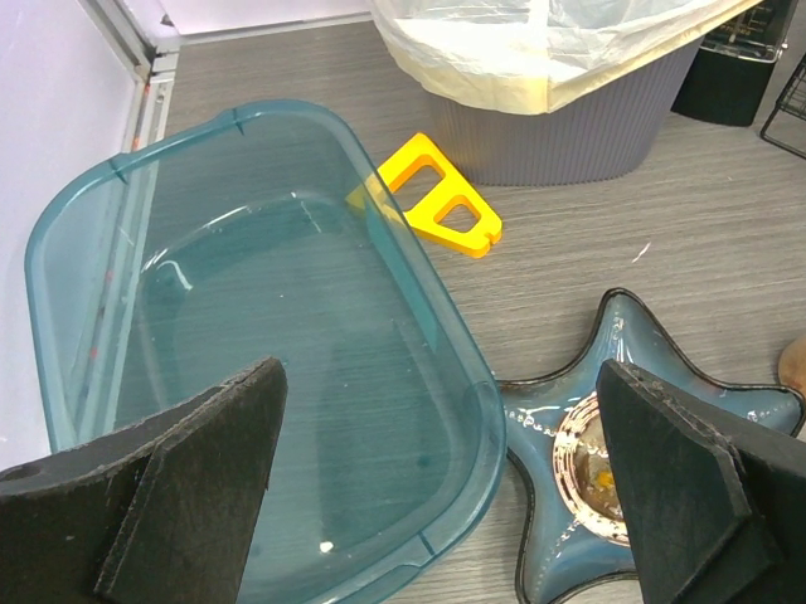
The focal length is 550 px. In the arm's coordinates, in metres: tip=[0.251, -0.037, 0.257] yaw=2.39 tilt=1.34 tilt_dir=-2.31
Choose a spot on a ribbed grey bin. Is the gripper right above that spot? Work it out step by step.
Ribbed grey bin: at (583, 144)
Going straight down, the gripper lands at: (472, 474)
Error right in the image ≈ 0.091 m
Error up in the image ≈ 0.256 m
Image right, in the arm's axes = (cos(yaw), sin(yaw)) = (cos(2.39), sin(2.39)) = (-0.731, 0.683)
Image up, in the arm's axes = (-sin(yaw), cos(yaw)) = (-0.683, -0.731)
Move = error right × image right + error up × image up = 0.091 × (-0.731, 0.683) + 0.256 × (-0.683, -0.731) = (-0.241, -0.125) m
Goal = tip + move = (0.251, -0.037) + (-0.241, -0.125) = (0.010, -0.162) m
Length of the move = √((-0.241)² + (-0.125)²) = 0.271 m
Lined up (within 0.02 m)? 0.271 ≥ 0.02, so no
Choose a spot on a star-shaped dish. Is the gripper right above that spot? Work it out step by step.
Star-shaped dish: at (576, 556)
Going straight down, the gripper lands at: (472, 474)
Error right in the image ≈ 0.060 m
Error up in the image ≈ -0.040 m
Image right, in the arm's axes = (cos(yaw), sin(yaw)) = (cos(2.39), sin(2.39)) = (-0.731, 0.683)
Image up, in the arm's axes = (-sin(yaw), cos(yaw)) = (-0.683, -0.731)
Move = error right × image right + error up × image up = 0.060 × (-0.731, 0.683) + (-0.040) × (-0.683, -0.731) = (-0.017, 0.070) m
Goal = tip + move = (0.251, -0.037) + (-0.017, 0.070) = (0.234, 0.033) m
Length of the move = √((-0.017)² + 0.070²) = 0.072 m
Lined up (within 0.02 m)? 0.072 ≥ 0.02, so no
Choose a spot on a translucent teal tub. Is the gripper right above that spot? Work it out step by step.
Translucent teal tub: at (213, 263)
Going straight down, the gripper lands at: (472, 474)
Error right in the image ≈ -0.225 m
Error up in the image ≈ 0.192 m
Image right, in the arm's axes = (cos(yaw), sin(yaw)) = (cos(2.39), sin(2.39)) = (-0.731, 0.683)
Image up, in the arm's axes = (-sin(yaw), cos(yaw)) = (-0.683, -0.731)
Move = error right × image right + error up × image up = -0.225 × (-0.731, 0.683) + 0.192 × (-0.683, -0.731) = (0.033, -0.294) m
Goal = tip + move = (0.251, -0.037) + (0.033, -0.294) = (0.284, -0.331) m
Length of the move = √(0.033² + (-0.294)²) = 0.296 m
Lined up (within 0.02 m)? 0.296 ≥ 0.02, so no
